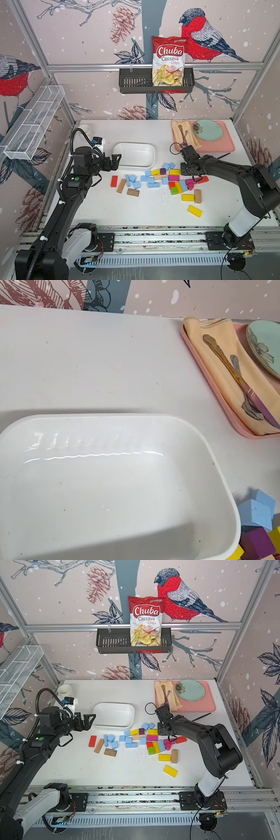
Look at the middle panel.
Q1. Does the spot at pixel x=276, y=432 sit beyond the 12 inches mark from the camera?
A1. yes

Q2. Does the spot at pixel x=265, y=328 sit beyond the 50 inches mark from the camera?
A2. no

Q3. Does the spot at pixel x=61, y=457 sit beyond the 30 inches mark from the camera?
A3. no

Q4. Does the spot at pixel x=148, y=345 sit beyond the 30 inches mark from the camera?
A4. no

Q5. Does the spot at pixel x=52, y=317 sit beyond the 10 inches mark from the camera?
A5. yes

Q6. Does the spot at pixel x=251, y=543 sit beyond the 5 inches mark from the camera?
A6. yes

